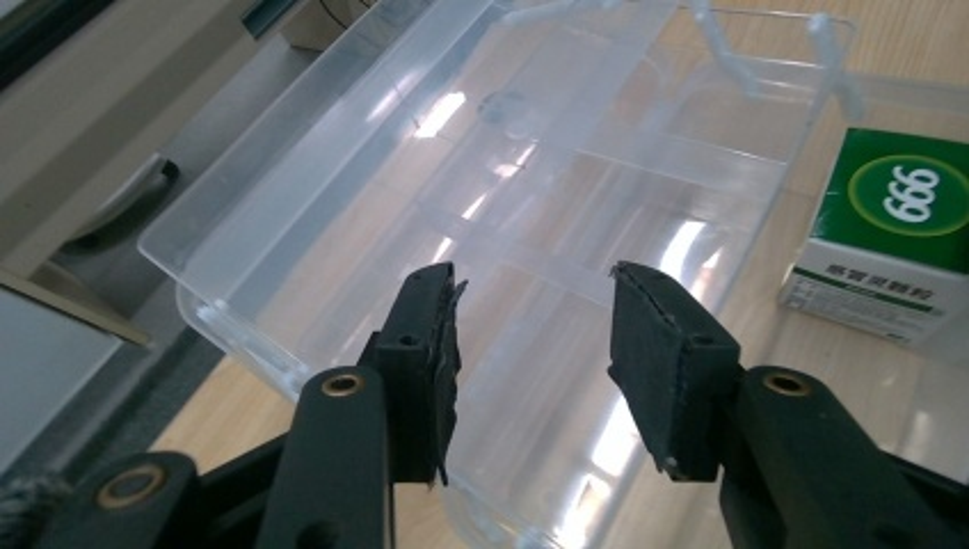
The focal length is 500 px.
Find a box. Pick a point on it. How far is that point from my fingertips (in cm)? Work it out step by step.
Where the fingertips would meet: at (527, 306), depth ~ 11.4 cm
Box: at (876, 277), depth ~ 25.7 cm
Ahead = object depth - fingertip depth = 25.7 - 11.4 = 14.3 cm
Right of the fingertips ~ 19.4 cm
Down from the fingertips ~ -0.5 cm
Total distance = sqrt(ahead**2 + right**2 + down**2) = sqrt(14.3**2 + 19.4**2 + (-0.5)**2) = 24.1 cm
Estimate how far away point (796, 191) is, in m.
0.363
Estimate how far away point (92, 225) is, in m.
1.500
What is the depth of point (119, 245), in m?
1.556
